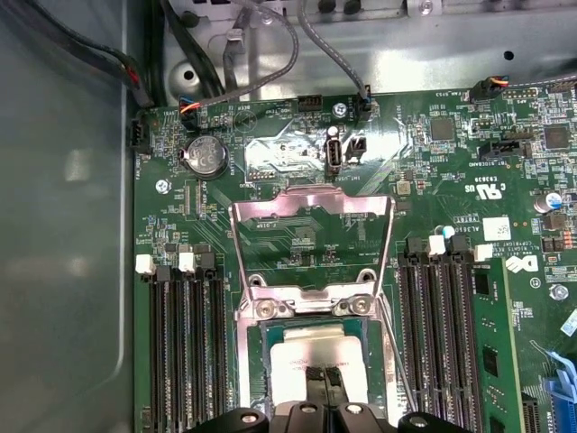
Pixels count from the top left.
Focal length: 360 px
Q1. Identify the one closer to the camera: pixel (x=243, y=127) or pixel (x=22, y=318).
a: pixel (x=243, y=127)
b: pixel (x=22, y=318)
A1. b

Q2. How much further away from here is pixel (x=246, y=43) than pixel (x=144, y=360)?
a: 3.6 cm
b: 5.6 cm
A2. a

Q3. Taking 30 cm as the threshold, is pixel (x=478, y=215) beyond it from the camera?
a: Yes
b: No
A3. b

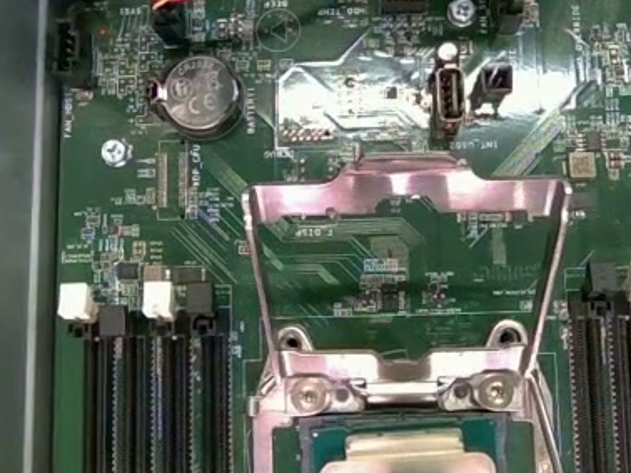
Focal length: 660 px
Q4. Taking 7.4 cm as the threshold, is pixel (x=37, y=228) beyond it from the camera?
a: Yes
b: No
A4. a

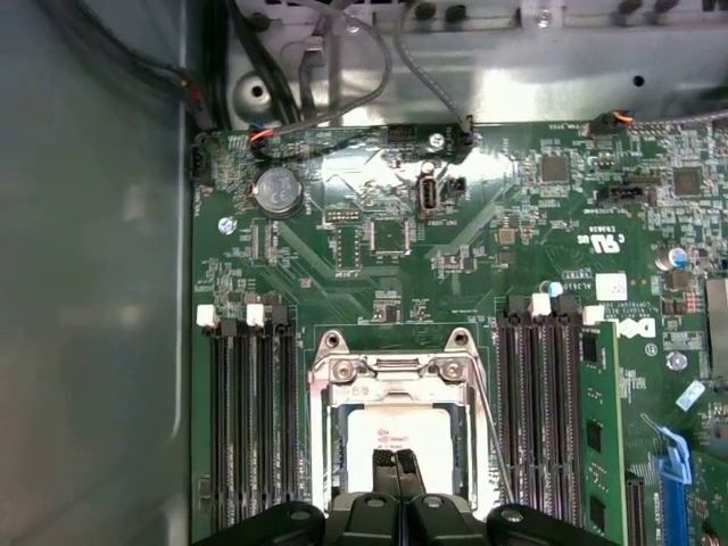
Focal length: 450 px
Q5. Taking 39 cm as the threshold, is the blue clip at (x=675, y=473) beyond it from the camera?
a: Yes
b: No
A5. b

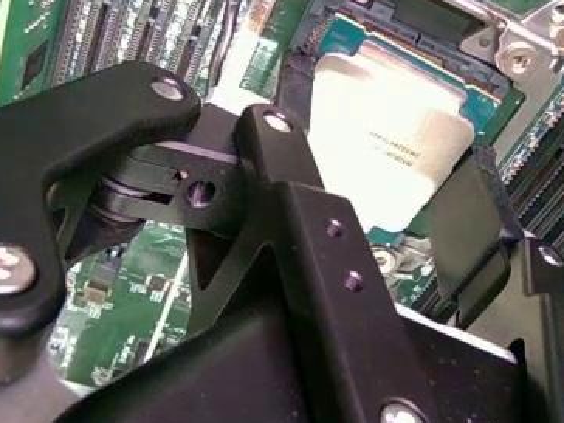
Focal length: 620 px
Q6. Taking 8 cm as the threshold, is the cpu at (x=392, y=115) beyond it from the camera?
a: No
b: Yes
A6. b

